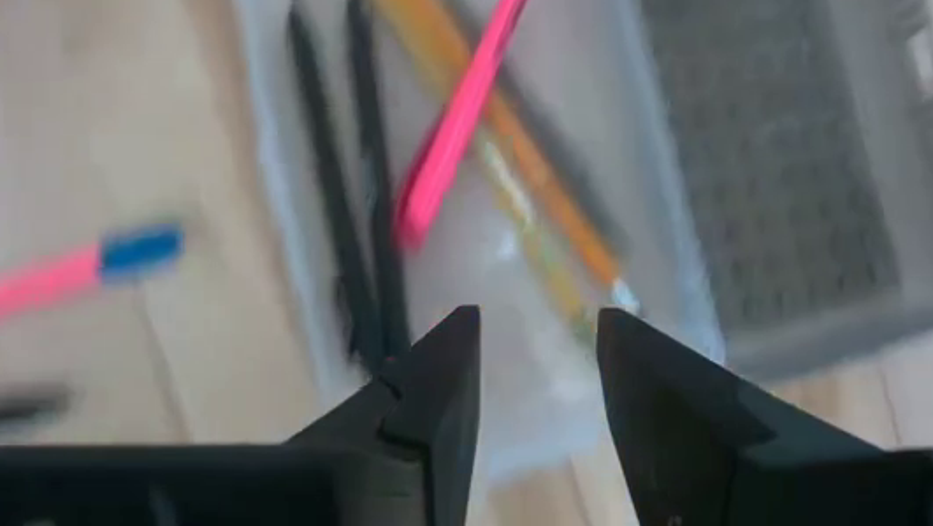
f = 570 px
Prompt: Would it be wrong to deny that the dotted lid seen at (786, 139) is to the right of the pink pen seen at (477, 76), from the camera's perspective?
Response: yes

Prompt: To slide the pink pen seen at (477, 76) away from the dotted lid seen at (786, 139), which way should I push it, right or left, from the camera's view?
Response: left

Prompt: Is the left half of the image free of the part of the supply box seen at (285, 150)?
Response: no

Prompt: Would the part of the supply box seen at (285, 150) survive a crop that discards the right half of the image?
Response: yes

